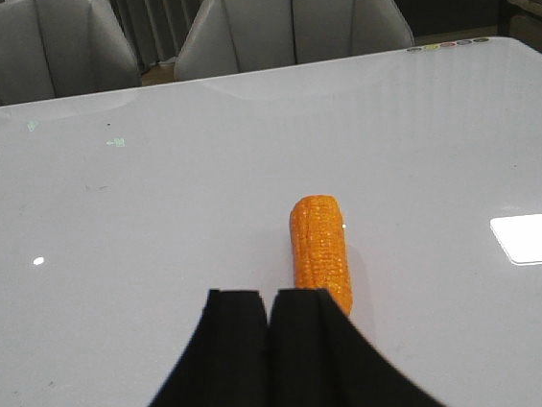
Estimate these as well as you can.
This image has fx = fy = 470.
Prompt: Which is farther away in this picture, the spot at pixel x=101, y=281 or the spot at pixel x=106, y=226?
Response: The spot at pixel x=106, y=226.

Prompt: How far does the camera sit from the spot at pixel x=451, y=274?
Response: Approximately 352 mm.

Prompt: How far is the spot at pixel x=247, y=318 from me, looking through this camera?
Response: Approximately 105 mm.

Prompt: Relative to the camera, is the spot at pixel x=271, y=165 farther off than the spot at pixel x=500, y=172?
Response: Yes.

